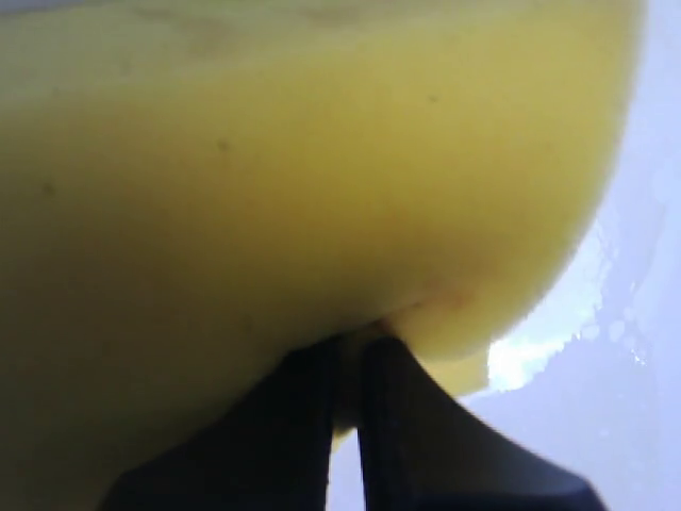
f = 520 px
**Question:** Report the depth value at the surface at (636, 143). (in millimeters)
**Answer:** 146 mm

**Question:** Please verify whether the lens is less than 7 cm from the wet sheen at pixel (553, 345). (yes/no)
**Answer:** no

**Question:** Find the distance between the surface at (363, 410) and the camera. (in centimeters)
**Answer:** 8.9 cm

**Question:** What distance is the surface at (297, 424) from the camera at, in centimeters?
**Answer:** 7.1 cm

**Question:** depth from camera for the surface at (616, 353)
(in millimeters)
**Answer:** 174 mm

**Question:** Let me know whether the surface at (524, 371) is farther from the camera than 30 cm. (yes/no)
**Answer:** no

